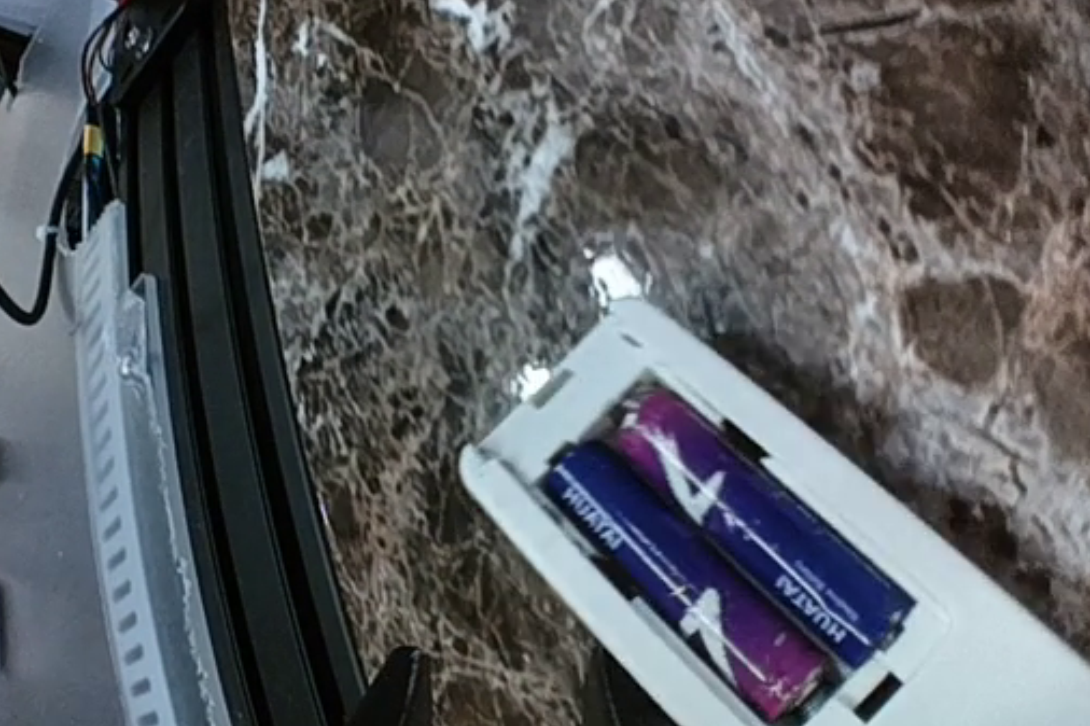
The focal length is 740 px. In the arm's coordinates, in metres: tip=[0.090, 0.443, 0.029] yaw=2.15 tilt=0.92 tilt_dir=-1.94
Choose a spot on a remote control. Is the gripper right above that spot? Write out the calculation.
Remote control: pixel (1045, 714)
Going straight down, the gripper lands at: (590, 651)
Error right in the picture: about 0.069 m
Error up in the picture: about -0.001 m
Picture right, in the arm's axes = (cos(yaw), sin(yaw)) = (cos(2.15), sin(2.15)) = (-0.547, 0.837)
Picture up, in the arm's axes = (-sin(yaw), cos(yaw)) = (-0.837, -0.547)
Move = error right * picture right + error up * picture up = 0.069 * (-0.547, 0.837) + (-0.001) * (-0.837, -0.547) = (-0.037, 0.058) m
Goal = tip + move = (0.090, 0.443) + (-0.037, 0.058) = (0.053, 0.501) m
Distance to move = sqrt((-0.037)^2 + 0.058^2) = 0.069 m
Lined up (within 0.02 m)? 0.069 >= 0.02, so no
